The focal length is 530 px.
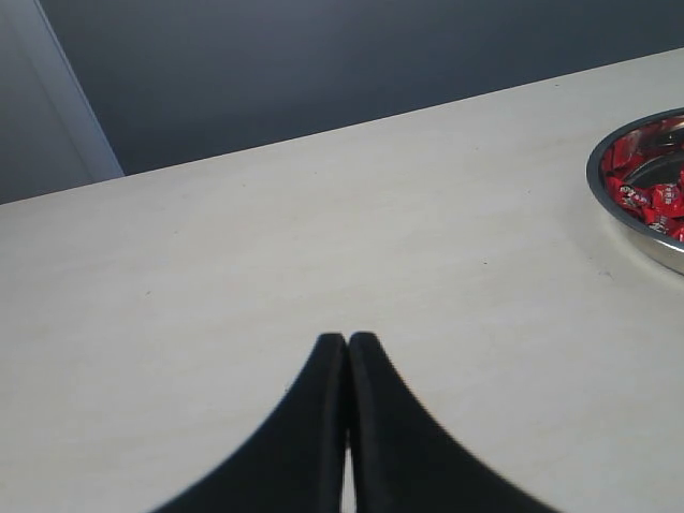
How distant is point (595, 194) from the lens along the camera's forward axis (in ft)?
1.29

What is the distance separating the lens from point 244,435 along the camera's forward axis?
332mm

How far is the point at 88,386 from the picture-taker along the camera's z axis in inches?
15.57

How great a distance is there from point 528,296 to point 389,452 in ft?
1.11

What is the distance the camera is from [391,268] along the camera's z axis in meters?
0.44

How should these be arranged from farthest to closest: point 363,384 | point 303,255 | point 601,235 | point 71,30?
point 71,30, point 303,255, point 601,235, point 363,384

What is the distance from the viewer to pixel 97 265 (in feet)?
1.74

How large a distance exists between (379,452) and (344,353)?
3.3 cm

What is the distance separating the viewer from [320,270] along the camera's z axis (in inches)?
17.99

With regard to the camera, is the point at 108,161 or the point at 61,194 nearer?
the point at 61,194

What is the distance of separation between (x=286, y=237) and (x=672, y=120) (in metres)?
0.36

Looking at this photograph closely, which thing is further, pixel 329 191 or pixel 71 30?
pixel 71 30

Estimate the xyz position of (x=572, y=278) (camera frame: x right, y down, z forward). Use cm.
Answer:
(17.0, 1.6, 39.3)

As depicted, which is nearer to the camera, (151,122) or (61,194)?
(61,194)

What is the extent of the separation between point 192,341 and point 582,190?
1.195ft

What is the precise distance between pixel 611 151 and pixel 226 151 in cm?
65.2

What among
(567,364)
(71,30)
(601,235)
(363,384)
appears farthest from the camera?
(71,30)

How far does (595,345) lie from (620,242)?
11.3 centimetres

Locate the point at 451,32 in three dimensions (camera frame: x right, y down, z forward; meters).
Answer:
(0.179, -0.366, 0.853)

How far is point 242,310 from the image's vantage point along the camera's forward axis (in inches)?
17.04

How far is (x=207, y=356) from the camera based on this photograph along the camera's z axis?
0.40 m

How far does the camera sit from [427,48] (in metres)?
0.86

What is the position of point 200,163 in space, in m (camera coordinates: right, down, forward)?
(-0.184, -0.121, 0.683)
